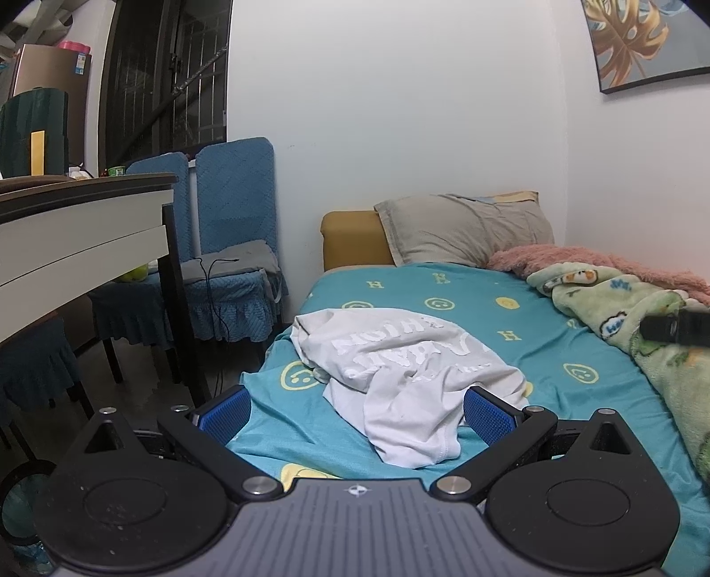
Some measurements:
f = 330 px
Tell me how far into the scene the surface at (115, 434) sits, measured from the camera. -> Somewhere near 6.9 centimeters.
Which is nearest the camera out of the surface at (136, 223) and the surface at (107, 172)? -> It looks like the surface at (136, 223) is nearer.
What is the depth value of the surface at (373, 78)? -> Estimated at 110.8 centimeters.
